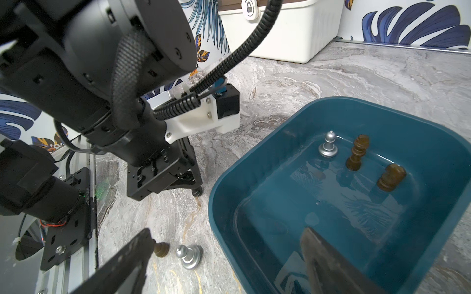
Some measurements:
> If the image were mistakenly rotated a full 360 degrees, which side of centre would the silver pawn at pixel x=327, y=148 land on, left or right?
right
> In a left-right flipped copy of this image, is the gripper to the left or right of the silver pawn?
right
